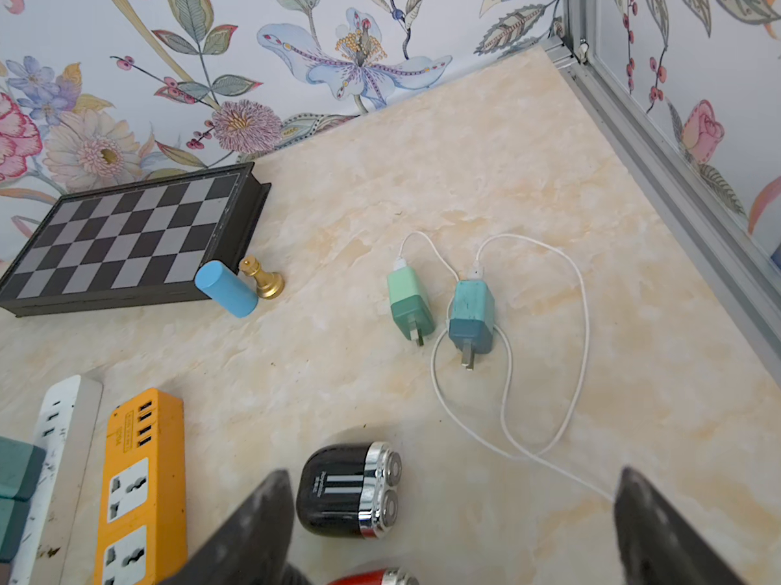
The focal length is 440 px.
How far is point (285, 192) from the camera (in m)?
0.544
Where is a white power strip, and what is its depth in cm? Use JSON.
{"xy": [71, 403], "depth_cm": 41.6}
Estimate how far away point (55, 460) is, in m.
0.385
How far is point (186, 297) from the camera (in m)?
0.475
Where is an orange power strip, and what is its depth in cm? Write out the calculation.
Position in the image: (139, 554)
Edges: (100, 506), (184, 513)
Apparent span = sqrt((184 - 100)**2 + (513 - 506)**2) = 84 px
True span ~ 6.4 cm
Distance from the camera = focal length * true span / apparent span = 440 * 6.4 / 84 = 33.5 cm
